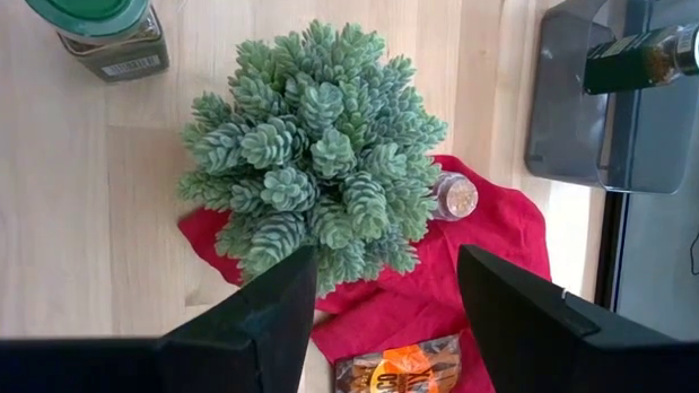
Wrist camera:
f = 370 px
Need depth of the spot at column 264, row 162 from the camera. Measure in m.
0.153 m
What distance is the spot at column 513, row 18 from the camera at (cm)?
36.5 cm
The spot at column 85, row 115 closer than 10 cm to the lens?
nope
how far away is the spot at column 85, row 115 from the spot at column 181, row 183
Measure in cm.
10.5 cm
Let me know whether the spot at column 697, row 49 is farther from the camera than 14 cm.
yep
